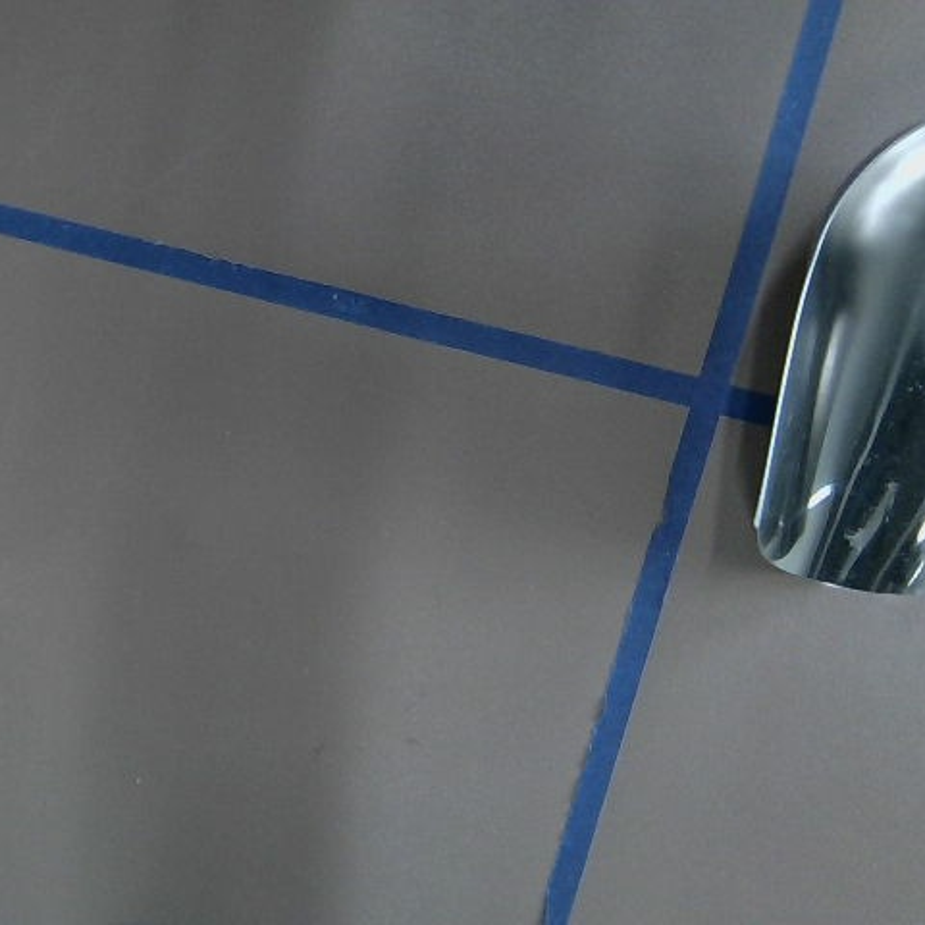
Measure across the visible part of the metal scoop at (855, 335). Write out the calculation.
Real size ≈ 12.6 cm
Opposite edges: (855, 174), (855, 588)
Apparent size = 588 − 174 = 414 px
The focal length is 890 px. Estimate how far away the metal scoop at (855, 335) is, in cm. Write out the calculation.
Distance = focal length × real size ÷ apparent size = 890 × 12.6 ÷ 414 = 27.1 cm
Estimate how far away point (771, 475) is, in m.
0.280
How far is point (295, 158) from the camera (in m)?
0.296
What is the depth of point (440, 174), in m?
0.292
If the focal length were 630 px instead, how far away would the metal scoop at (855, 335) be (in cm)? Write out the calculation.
Distance = focal length × real size ÷ apparent size = 630 × 12.6 ÷ 414 = 19.2 cm
